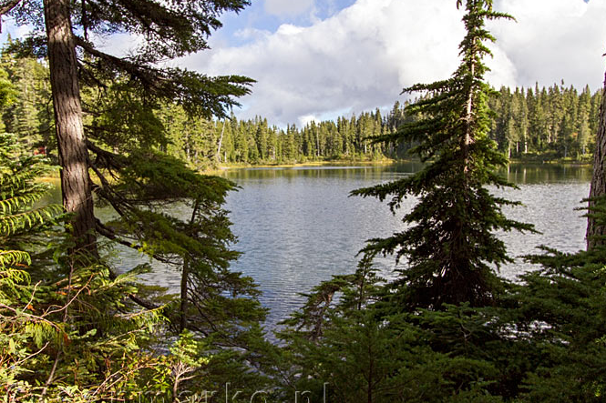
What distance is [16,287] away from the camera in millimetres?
3188

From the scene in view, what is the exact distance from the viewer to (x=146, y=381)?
3749mm

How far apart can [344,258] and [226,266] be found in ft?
38.9

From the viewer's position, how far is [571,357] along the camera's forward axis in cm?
253

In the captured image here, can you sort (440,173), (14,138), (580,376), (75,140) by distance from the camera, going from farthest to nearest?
(440,173) → (75,140) → (14,138) → (580,376)

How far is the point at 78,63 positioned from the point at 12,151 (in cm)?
312

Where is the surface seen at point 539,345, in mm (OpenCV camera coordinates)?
(1821, 1110, 2931)

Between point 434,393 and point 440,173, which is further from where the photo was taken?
point 440,173

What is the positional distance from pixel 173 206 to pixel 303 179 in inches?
2012

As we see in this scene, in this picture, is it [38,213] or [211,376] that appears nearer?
[38,213]

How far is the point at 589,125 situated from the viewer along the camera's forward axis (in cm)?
7892

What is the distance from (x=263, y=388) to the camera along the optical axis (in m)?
4.42

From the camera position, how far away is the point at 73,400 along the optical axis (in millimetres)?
2487

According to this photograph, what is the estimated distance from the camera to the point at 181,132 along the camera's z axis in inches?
2295

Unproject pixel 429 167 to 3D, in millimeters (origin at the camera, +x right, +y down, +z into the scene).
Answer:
(2123, -562, 6416)

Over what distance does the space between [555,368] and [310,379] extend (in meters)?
1.82

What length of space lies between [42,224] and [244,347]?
407 cm

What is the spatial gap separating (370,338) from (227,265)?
11.6 feet

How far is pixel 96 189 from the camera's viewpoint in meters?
4.73

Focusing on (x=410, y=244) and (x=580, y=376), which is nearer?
(x=580, y=376)

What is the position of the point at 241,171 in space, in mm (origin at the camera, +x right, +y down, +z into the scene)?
(-12811, -6154, 77870)

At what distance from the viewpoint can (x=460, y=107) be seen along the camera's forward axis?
243 inches

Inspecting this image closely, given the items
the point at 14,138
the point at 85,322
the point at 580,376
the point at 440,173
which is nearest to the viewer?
the point at 580,376
